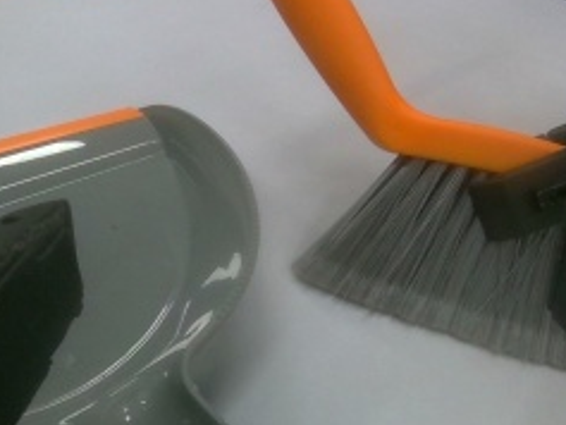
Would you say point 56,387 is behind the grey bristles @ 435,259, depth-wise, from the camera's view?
No
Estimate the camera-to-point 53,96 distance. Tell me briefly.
Maybe 25.7 cm.
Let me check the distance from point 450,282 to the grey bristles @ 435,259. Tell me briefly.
Approximately 1.1 cm.
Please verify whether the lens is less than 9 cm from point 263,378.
No
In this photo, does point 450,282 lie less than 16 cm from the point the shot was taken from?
No
